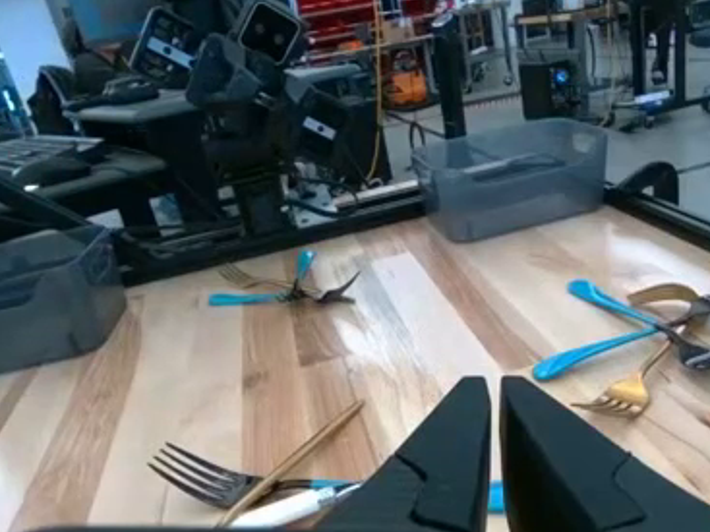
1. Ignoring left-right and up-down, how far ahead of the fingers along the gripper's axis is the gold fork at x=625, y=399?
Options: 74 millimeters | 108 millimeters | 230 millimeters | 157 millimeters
230 millimeters
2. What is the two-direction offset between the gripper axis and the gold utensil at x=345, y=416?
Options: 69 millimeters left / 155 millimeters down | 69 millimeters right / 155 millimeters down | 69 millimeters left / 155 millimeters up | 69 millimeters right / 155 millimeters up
69 millimeters left / 155 millimeters down
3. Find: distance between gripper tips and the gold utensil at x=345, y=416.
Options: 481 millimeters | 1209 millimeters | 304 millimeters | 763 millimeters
304 millimeters
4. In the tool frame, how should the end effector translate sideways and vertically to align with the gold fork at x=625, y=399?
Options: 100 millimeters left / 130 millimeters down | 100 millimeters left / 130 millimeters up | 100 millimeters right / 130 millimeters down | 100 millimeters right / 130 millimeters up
100 millimeters right / 130 millimeters down
